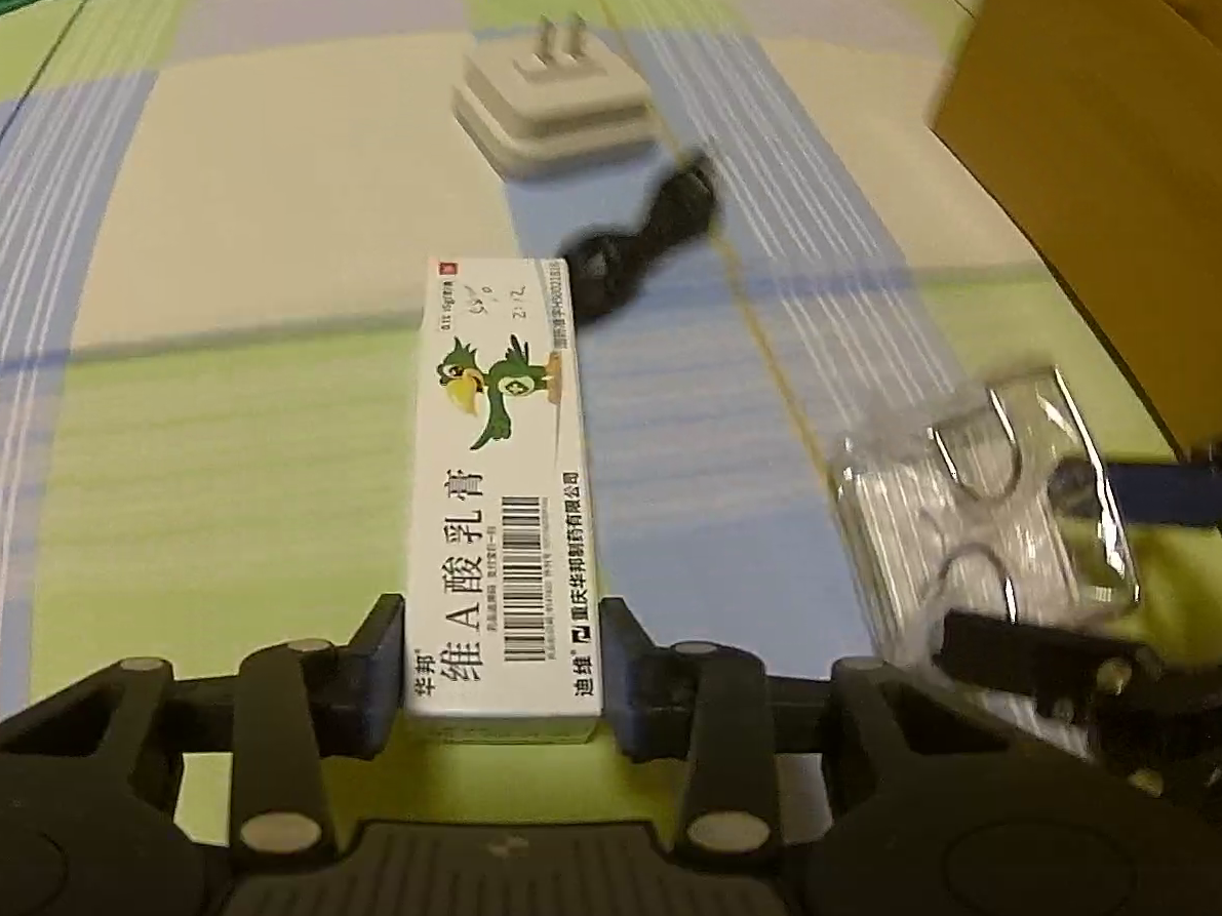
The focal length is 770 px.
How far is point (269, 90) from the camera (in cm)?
28.6
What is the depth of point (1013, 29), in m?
0.236
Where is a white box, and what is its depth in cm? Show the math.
Location: (501, 491)
Edge pixels: (411, 494), (588, 494)
Size in the image = 588 − 411 = 177 px
Actual size ≈ 3.7 cm
Depth = focal length × actual size ÷ size in the image = 770 × 3.7 ÷ 177 = 16.1 cm
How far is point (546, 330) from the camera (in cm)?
18.6
